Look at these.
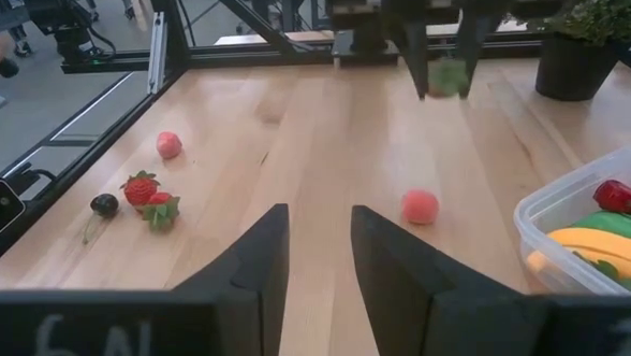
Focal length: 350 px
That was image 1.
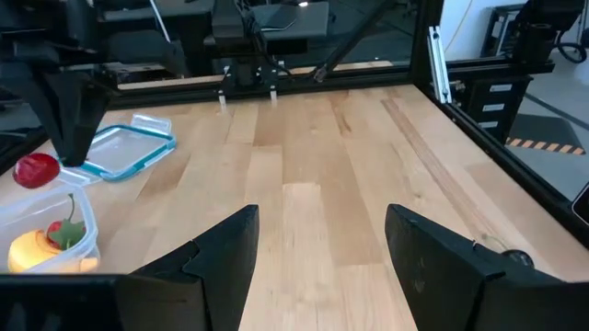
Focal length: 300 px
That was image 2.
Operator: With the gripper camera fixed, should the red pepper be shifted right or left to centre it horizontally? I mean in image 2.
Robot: Right
